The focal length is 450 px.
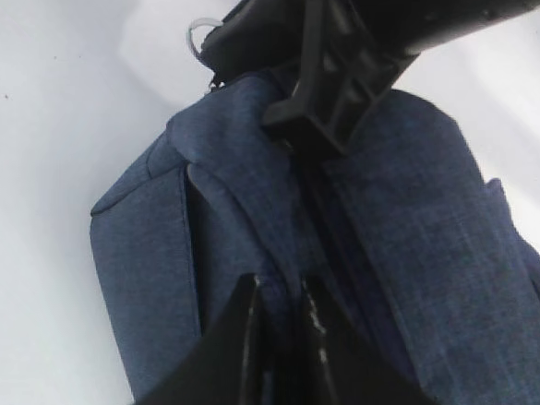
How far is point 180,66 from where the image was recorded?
28.6 centimetres

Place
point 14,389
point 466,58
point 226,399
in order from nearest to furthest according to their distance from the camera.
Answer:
point 226,399, point 14,389, point 466,58

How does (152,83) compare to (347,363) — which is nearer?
(347,363)

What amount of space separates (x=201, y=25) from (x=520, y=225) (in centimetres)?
28.6

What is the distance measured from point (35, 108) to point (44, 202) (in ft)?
0.176

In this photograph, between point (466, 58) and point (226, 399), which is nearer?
point (226, 399)

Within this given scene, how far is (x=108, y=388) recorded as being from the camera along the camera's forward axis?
0.252m

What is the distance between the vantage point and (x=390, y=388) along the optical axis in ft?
0.230

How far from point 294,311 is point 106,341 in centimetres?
18.9

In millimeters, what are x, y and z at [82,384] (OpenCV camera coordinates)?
(-100, 97, 248)

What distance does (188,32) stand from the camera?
28.8cm

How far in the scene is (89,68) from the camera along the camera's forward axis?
0.881ft

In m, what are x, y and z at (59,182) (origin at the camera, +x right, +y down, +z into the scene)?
(-0.118, -0.011, 0.256)

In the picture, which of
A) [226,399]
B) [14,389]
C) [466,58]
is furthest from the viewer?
[466,58]

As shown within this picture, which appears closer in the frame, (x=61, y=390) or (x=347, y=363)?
(x=347, y=363)

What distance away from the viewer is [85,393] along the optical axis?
0.813 ft

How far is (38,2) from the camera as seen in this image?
26.4cm

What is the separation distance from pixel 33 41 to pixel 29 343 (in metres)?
0.167

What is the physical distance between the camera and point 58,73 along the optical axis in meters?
0.263

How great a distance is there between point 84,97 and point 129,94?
25 mm

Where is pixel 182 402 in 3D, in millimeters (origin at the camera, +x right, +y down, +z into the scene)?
(-12, 28, 66)

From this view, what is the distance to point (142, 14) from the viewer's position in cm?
28.3

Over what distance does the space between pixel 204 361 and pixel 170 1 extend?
26.7 cm
